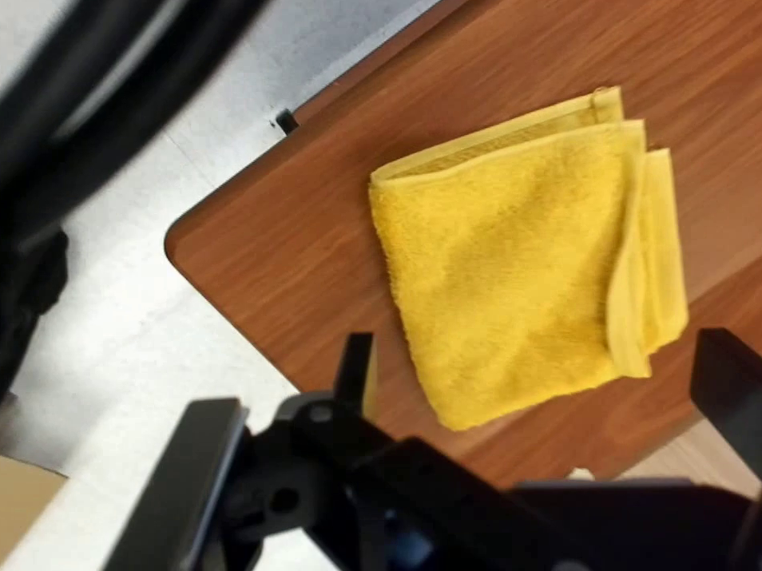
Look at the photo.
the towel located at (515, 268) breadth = 6.9in.
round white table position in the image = Not in frame.
